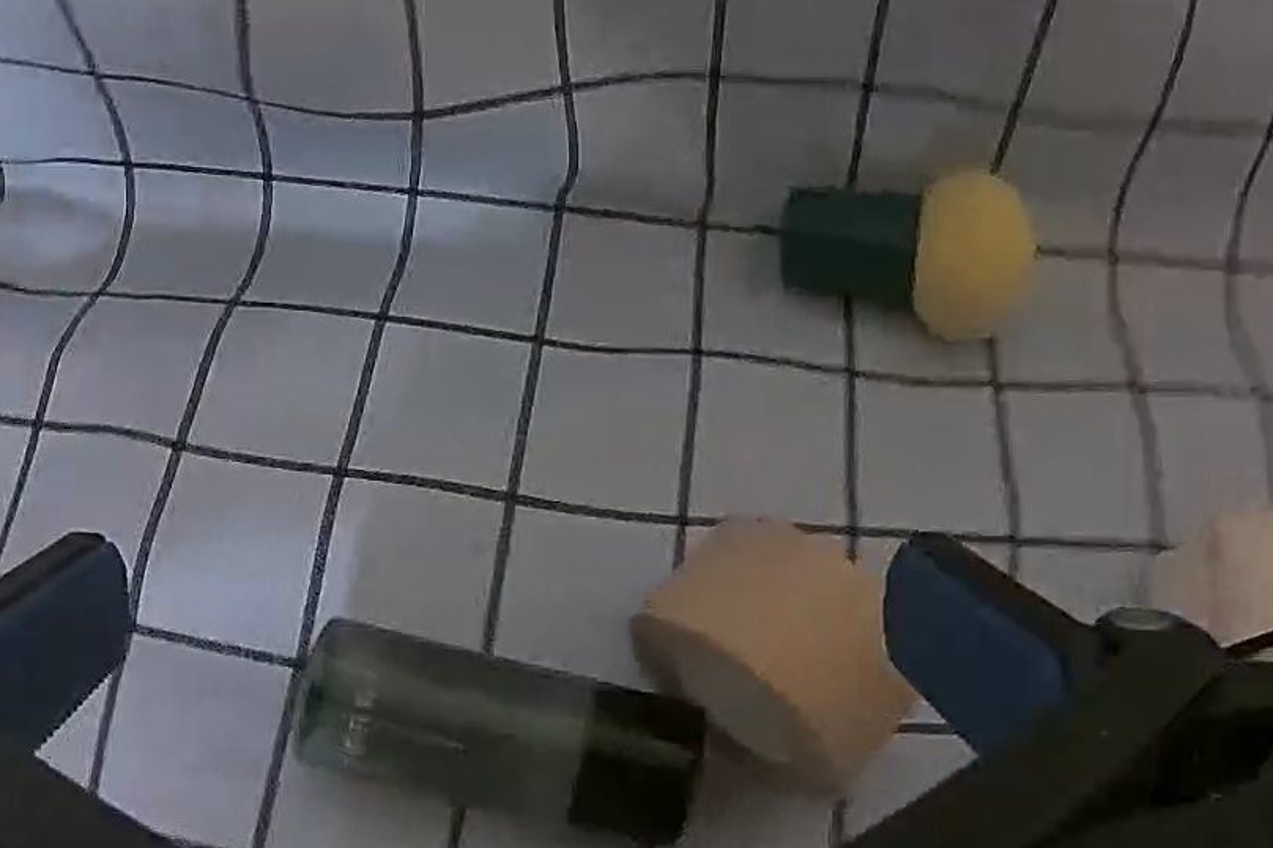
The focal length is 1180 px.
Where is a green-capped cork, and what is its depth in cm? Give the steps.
Pixel: (848, 243)
Opposite edges: (782, 237), (915, 252)
Size in pixels = √((915 - 782)² + (252 - 237)²) = 134 px
True size ≈ 2.8 cm
Depth = focal length × true size / size in pixels = 1180 × 2.8 / 134 = 24.7 cm
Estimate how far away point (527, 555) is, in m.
0.214
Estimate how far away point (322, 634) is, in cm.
18.6
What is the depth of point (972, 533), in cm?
21.1
